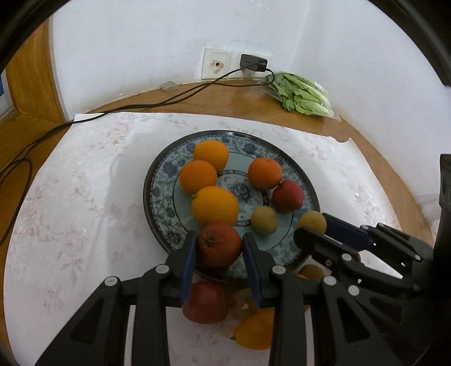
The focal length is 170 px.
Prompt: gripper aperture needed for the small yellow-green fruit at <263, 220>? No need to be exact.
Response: Approximately 2 cm

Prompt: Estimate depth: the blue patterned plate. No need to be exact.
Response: Approximately 15 cm

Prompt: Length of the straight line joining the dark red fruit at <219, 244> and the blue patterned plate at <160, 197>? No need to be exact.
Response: Approximately 7 cm

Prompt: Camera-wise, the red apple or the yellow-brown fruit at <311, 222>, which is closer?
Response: The yellow-brown fruit

